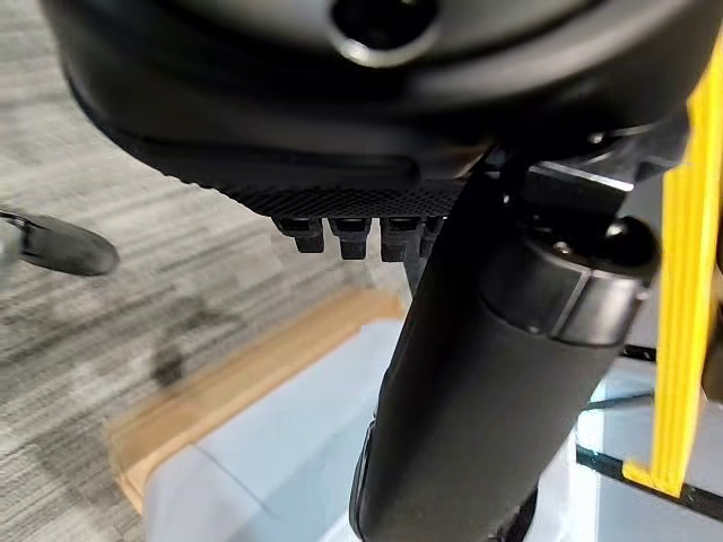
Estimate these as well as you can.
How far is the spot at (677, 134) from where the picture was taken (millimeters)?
~50 millimetres
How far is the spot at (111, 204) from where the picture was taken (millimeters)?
~502 millimetres
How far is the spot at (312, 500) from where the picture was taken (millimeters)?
~284 millimetres
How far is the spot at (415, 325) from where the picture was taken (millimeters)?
~72 millimetres
